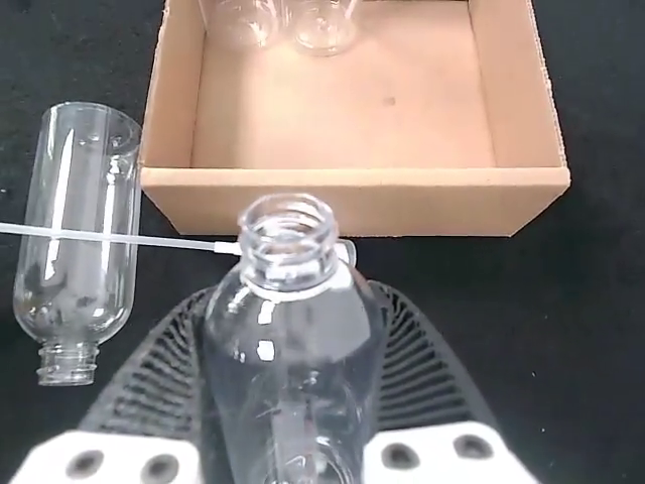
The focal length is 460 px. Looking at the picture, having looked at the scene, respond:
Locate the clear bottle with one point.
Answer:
[287,384]

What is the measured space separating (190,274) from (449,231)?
118mm

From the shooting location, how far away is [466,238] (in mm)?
214

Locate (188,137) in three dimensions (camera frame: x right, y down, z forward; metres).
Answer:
(-0.062, -0.049, 0.223)

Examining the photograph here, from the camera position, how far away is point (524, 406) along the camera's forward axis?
0.191m

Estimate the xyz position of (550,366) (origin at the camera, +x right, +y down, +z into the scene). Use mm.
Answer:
(99, 54, 196)

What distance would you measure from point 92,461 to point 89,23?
257 mm

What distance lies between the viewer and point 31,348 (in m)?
0.195

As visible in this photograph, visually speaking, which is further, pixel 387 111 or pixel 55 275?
pixel 387 111

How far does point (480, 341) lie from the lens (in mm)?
199

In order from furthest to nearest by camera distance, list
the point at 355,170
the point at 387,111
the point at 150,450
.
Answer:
the point at 387,111 > the point at 355,170 > the point at 150,450

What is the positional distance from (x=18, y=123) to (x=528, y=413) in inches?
10.87

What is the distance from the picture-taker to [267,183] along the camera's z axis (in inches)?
6.56

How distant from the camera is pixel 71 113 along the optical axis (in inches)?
7.62

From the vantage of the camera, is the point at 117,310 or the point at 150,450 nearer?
the point at 150,450

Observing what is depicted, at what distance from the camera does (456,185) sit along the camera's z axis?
16.5 centimetres

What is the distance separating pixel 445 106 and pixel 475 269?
0.086 m

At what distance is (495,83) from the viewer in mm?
226
